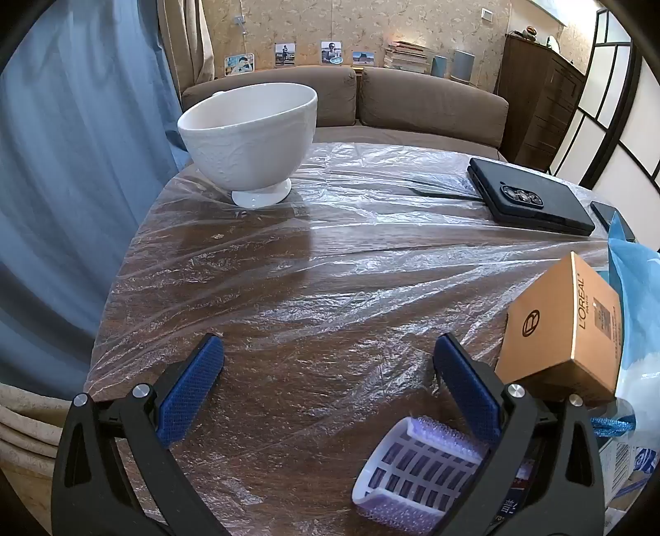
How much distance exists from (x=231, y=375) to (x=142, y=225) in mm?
139

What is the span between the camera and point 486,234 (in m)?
0.15

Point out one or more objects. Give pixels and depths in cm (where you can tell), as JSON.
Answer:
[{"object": "white footed bowl", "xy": [251, 140], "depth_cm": 11.6}, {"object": "blue curtain", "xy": [74, 165]}, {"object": "plastic-covered wooden table", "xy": [330, 255], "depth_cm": 14.0}, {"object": "black cased phone", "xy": [532, 196], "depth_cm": 15.9}]

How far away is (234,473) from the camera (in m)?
0.07

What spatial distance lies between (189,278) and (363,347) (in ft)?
0.33

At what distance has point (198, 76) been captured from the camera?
100.6 cm

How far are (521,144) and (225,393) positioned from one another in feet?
6.02

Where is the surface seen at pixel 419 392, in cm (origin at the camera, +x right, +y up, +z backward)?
(4.1, -5.4, -9.7)

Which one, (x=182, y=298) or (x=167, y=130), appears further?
(x=167, y=130)

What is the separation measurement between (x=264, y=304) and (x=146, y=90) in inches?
49.75

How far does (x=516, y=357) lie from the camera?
84 mm

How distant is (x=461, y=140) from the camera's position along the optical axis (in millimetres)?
1218

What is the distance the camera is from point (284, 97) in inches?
5.81

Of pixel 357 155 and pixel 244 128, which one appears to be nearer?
pixel 244 128

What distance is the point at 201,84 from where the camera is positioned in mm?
983

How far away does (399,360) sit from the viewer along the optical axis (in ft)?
0.35

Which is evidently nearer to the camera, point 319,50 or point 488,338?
point 488,338

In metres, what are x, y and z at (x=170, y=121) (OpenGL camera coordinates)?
(-0.833, 0.784, -0.991)
